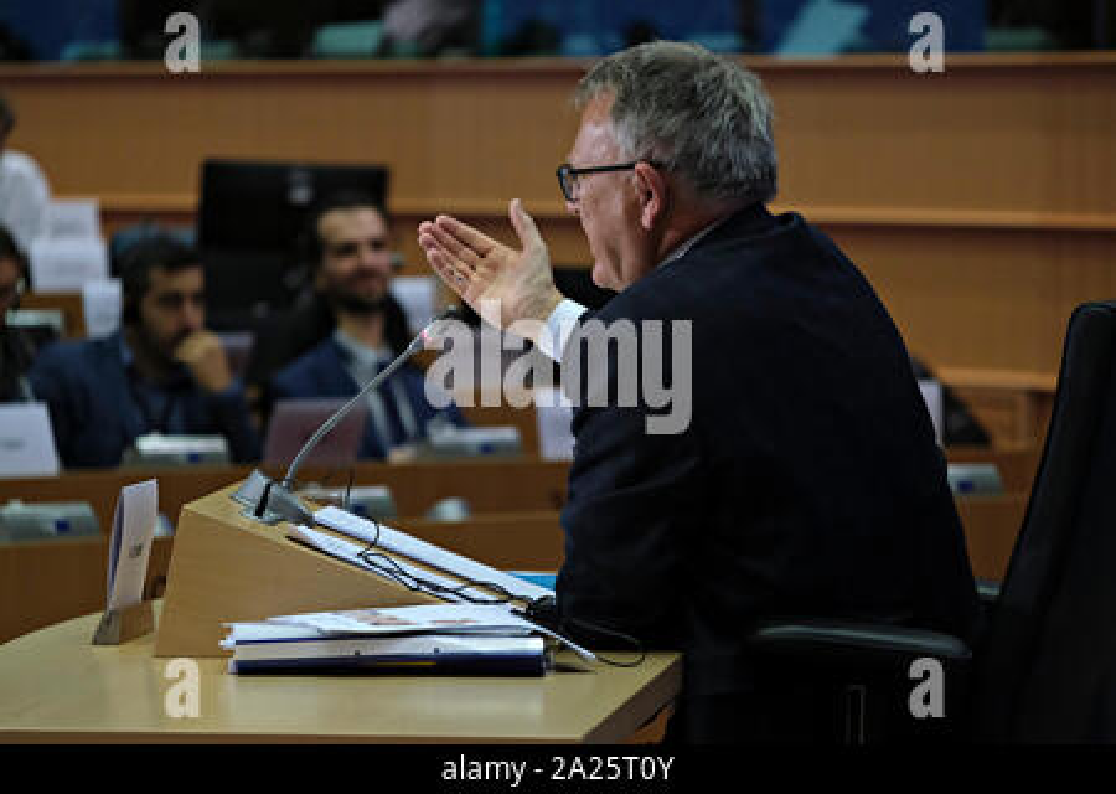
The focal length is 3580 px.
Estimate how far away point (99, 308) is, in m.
10.953
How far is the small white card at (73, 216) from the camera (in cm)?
1469.5
